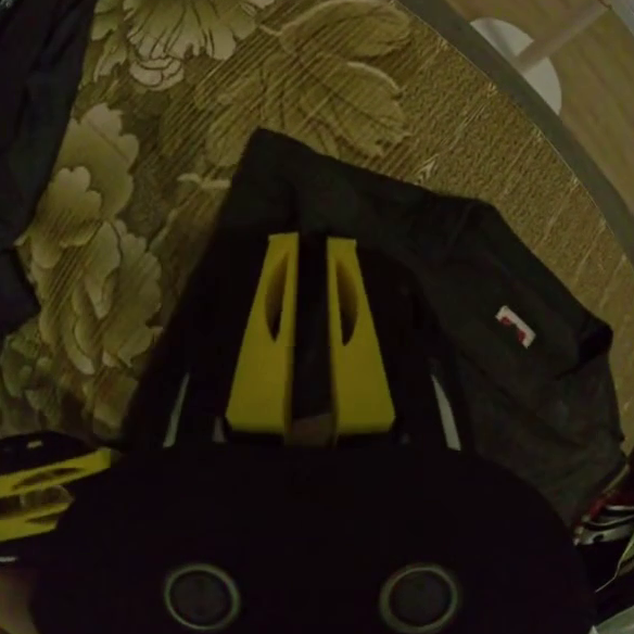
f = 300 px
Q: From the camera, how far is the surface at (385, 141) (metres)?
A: It's roughly 0.163 metres from the lens.
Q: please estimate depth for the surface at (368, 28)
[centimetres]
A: The camera is 14.1 centimetres from the surface at (368, 28).
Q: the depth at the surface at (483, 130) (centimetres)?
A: The depth is 16.2 centimetres.
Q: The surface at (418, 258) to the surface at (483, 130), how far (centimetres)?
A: It's about 10.4 centimetres.
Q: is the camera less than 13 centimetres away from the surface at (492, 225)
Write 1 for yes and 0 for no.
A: 0
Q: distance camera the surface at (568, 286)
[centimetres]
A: About 19.0 centimetres from the camera.
